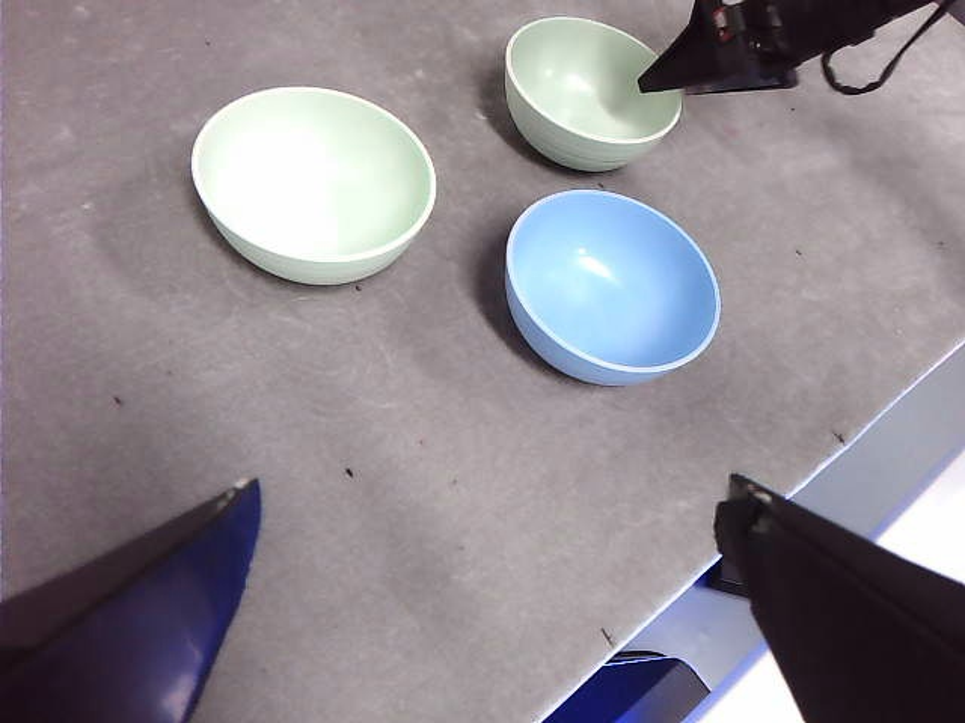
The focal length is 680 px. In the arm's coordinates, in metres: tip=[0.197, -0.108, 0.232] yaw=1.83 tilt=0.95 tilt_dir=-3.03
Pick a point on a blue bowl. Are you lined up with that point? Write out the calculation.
Blue bowl: at (611, 289)
Going straight down, the gripper lands at: (395, 683)
Error right in the picture ~ 0.126 m
Error up in the picture ~ 0.247 m
Picture right, in the arm's axes = (cos(yaw), sin(yaw)) = (cos(1.83), sin(1.83)) = (-0.256, 0.967)
Picture up, in the arm's axes = (-sin(yaw), cos(yaw)) = (-0.967, -0.256)
Move = error right * picture right + error up * picture up = 0.126 * (-0.256, 0.967) + 0.247 * (-0.967, -0.256) = (-0.271, 0.059) m
New position = tip + move = (0.197, -0.108) + (-0.271, 0.059) = (-0.074, -0.049) m
Distance to move = sqrt((-0.271)**2 + 0.059**2) = 0.277 m
Lined up (within 0.02 m)? 0.277 >= 0.02, so no
